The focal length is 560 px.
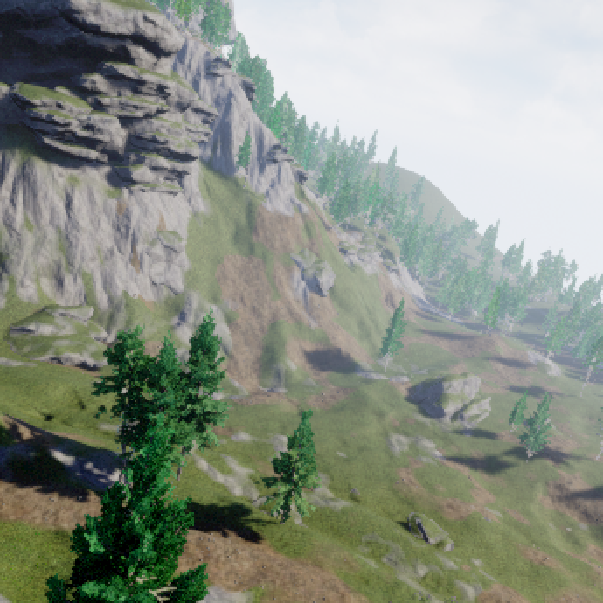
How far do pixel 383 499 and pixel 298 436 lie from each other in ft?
77.0

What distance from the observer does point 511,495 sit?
6846 centimetres

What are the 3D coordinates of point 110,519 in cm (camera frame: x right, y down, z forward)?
(-421, 497, 1255)

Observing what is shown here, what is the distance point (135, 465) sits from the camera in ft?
41.8

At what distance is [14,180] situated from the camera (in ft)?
250

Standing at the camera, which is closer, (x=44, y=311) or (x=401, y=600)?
(x=401, y=600)

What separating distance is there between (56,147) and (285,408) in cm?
4502

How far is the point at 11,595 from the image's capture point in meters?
29.5

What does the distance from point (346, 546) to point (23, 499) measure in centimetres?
2531

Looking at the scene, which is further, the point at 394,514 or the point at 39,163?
the point at 39,163

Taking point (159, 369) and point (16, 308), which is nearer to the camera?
point (159, 369)

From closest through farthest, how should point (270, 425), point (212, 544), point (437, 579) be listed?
1. point (212, 544)
2. point (437, 579)
3. point (270, 425)

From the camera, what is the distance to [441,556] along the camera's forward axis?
4819cm

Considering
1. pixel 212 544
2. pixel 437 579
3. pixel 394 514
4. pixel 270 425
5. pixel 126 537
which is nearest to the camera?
pixel 126 537

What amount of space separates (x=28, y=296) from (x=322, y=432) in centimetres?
4029

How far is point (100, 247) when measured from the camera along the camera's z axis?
80933 millimetres

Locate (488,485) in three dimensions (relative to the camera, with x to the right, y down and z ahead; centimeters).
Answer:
(2465, 2429, 6928)

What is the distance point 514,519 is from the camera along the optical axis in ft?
205

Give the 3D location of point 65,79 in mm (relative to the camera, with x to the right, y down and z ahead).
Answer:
(-30847, -28862, 81056)

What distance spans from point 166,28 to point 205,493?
65.7m

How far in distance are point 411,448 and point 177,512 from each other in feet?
207

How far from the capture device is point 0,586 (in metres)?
29.7

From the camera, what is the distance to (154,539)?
1278cm
